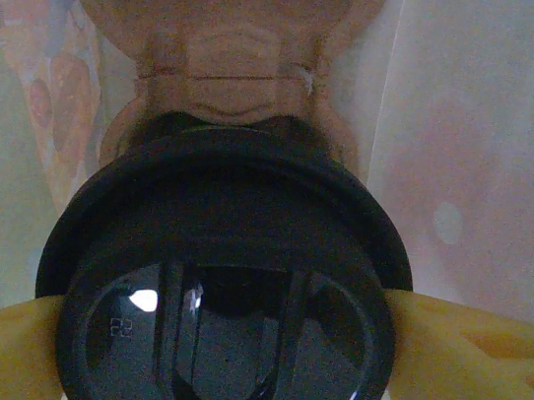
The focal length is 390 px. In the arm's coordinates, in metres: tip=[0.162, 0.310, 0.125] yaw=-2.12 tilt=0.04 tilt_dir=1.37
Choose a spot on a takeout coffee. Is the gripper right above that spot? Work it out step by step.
Takeout coffee: at (224, 252)
Going straight down, the gripper lands at: (224, 309)
Error right in the image: about 0.000 m
Error up in the image: about 0.026 m
Image right, in the arm's axes = (cos(yaw), sin(yaw)) = (cos(-2.12), sin(-2.12)) = (-0.522, -0.853)
Image up, in the arm's axes = (-sin(yaw), cos(yaw)) = (0.853, -0.522)
Move = error right * image right + error up * image up = 0.000 * (-0.522, -0.853) + 0.026 * (0.853, -0.522) = (0.022, -0.014) m
Target = tip + move = (0.162, 0.310) + (0.022, -0.014) = (0.184, 0.296) m
Length of the move = sqrt(0.022^2 + (-0.014)^2) = 0.026 m
Lined up (within 0.02 m)? 0.026 >= 0.02, so no
